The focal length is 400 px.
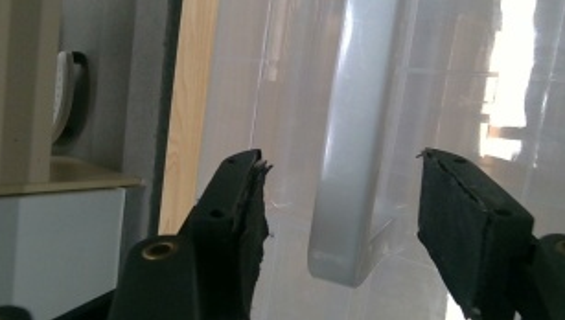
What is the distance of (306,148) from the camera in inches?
14.10

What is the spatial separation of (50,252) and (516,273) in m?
1.491

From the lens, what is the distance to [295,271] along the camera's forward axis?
0.370 m

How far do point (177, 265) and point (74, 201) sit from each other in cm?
144.8

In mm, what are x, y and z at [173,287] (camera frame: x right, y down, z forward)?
(-17, 20, 62)

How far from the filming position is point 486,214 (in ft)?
0.238

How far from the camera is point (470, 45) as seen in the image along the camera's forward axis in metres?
0.274

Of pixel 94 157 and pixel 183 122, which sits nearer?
pixel 183 122

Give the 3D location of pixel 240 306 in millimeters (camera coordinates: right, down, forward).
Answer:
(-8, 29, 81)

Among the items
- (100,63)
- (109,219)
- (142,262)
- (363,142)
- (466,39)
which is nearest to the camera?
(142,262)

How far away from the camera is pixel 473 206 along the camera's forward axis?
7.8 cm

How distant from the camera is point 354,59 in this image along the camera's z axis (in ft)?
0.291

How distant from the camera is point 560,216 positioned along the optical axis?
24.5 centimetres

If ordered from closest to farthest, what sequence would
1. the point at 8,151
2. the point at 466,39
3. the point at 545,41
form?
1. the point at 545,41
2. the point at 466,39
3. the point at 8,151

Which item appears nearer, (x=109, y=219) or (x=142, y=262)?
(x=142, y=262)

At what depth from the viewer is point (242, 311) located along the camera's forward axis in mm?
82

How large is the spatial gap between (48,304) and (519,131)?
4.905 feet

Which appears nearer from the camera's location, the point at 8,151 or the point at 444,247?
the point at 444,247

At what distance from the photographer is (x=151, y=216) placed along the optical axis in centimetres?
149.3

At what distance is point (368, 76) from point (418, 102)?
22.7cm

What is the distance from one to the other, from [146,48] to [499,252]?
1601 millimetres

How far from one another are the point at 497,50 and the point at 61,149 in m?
2.032

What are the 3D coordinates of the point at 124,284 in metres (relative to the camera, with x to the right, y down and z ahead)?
(-0.025, 0.019, 0.063)
